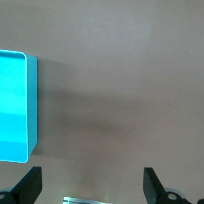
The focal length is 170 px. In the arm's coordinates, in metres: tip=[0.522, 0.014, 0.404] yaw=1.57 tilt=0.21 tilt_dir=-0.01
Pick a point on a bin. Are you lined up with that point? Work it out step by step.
Bin: at (32, 109)
Spot straight below the gripper: (101, 88)
Offset right in the image ≈ -0.210 m
Offset up in the image ≈ -0.050 m
Image right, in the arm's axes = (cos(yaw), sin(yaw)) = (cos(1.57), sin(1.57)) = (0.001, 1.000)
Image up, in the arm's axes = (-sin(yaw), cos(yaw)) = (-1.000, 0.001)
Move = offset right × image right + offset up × image up = -0.210 × (0.001, 1.000) + (-0.050) × (-1.000, 0.001) = (0.050, -0.210) m
Target = tip + move = (0.522, 0.014) + (0.050, -0.210) = (0.572, -0.196) m
Distance to move = √(0.050² + (-0.210)²) = 0.216 m
Lined up (within 0.02 m)? 0.216 ≥ 0.02, so no
